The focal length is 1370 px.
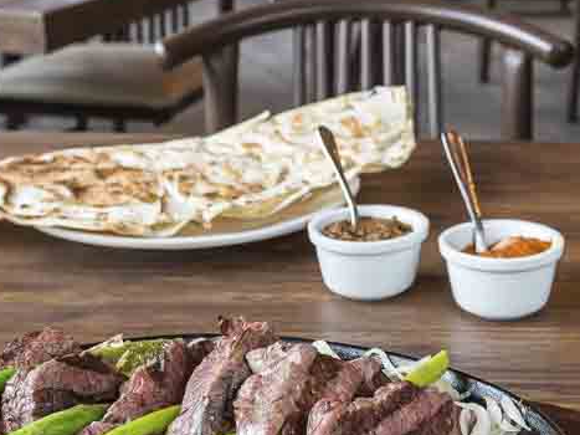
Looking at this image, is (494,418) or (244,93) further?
(244,93)

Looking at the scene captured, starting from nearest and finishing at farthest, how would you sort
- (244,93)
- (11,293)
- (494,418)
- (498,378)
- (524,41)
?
(494,418) → (498,378) → (11,293) → (524,41) → (244,93)

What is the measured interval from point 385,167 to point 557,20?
17.4 ft

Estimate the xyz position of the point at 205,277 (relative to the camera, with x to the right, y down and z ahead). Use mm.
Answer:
(-71, 51, 1176)

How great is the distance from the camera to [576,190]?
4.49 feet

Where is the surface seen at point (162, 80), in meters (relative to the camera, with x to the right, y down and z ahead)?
(-0.29, -0.31, 3.13)

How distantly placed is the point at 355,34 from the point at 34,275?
952 millimetres

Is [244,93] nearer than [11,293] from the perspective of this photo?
No

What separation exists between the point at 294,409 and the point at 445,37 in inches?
225

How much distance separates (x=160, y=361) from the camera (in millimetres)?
740

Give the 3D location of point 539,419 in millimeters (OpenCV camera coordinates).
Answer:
(140, 113, 767)

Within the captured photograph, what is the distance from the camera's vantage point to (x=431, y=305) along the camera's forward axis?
3.59 feet

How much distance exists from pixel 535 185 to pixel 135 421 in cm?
77

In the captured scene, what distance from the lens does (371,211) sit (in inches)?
46.9

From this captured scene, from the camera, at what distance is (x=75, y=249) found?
125 centimetres

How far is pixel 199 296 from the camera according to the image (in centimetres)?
113

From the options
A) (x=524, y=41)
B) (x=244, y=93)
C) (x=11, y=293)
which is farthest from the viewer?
(x=244, y=93)

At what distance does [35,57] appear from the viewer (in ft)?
11.3

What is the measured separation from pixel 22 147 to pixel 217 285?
51 cm

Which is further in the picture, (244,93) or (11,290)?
(244,93)

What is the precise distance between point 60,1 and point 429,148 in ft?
4.10

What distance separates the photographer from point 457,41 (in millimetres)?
6172

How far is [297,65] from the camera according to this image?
207 centimetres
